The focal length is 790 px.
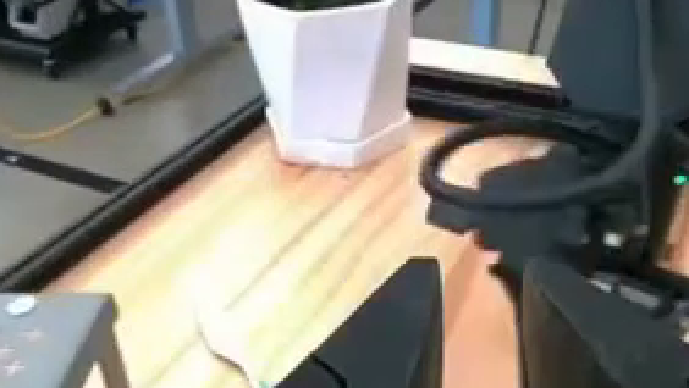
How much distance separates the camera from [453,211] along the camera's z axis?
409 mm

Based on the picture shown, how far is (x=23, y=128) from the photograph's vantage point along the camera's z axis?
2681 mm

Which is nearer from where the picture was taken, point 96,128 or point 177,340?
point 177,340

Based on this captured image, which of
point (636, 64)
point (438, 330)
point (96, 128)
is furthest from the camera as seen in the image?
point (96, 128)

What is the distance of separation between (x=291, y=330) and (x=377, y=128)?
0.227m

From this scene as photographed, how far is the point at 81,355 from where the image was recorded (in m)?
0.284

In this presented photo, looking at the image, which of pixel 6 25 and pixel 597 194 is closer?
pixel 597 194

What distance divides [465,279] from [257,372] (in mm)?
155

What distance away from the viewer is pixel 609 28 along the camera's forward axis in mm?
283

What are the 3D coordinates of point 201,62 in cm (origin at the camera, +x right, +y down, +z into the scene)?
(-54.0, -50.7, 307.1)

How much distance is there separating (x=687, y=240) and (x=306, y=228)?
11.11 inches

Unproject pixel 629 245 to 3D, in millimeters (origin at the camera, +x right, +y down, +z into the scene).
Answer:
(124, 22, 336)

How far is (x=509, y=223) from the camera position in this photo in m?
0.330

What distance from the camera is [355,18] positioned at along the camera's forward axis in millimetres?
610

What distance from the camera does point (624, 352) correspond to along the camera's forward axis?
75mm

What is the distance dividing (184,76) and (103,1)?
1.661 ft

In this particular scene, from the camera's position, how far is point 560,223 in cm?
30.8

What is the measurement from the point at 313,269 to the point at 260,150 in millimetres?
187

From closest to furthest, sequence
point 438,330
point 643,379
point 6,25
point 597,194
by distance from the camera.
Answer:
point 643,379
point 438,330
point 597,194
point 6,25

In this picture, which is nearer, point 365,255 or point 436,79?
point 365,255

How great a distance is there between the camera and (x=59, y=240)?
23.09 inches

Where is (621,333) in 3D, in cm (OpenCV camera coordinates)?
(2.9, 1.4, 8.0)

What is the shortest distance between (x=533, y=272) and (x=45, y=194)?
239.4 cm
